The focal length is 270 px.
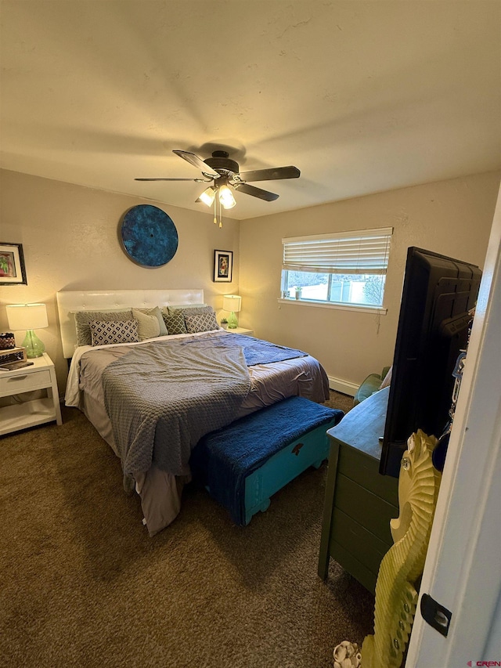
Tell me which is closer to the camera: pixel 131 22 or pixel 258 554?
pixel 131 22

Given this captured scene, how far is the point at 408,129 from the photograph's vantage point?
5.42 feet

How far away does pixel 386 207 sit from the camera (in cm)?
282

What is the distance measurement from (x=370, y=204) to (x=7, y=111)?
3.01 metres

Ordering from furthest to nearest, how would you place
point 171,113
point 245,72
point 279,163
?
point 279,163 → point 171,113 → point 245,72

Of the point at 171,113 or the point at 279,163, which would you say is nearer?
the point at 171,113

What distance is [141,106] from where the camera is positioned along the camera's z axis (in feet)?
4.96

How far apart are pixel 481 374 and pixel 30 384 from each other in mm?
3039

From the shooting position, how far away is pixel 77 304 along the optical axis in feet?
9.84

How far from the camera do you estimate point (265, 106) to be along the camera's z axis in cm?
148

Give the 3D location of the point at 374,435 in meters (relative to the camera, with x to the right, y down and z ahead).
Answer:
(0.52, 0.43, 1.16)

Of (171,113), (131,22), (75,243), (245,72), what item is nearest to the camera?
(131,22)

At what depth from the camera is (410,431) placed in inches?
29.3

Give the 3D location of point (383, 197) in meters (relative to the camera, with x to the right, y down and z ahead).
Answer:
(1.37, -1.41, 2.83)

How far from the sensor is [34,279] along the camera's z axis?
2.77 meters

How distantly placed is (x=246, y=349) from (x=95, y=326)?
62.3 inches

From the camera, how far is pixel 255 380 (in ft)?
6.82

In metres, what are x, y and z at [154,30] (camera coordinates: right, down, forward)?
(-0.37, -1.18, 1.07)

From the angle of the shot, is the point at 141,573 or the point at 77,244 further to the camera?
the point at 77,244

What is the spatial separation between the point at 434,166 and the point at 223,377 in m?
2.34

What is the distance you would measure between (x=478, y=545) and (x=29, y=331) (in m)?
3.42

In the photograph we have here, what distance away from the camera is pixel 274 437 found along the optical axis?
1722 mm

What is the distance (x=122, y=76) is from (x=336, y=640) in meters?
2.66
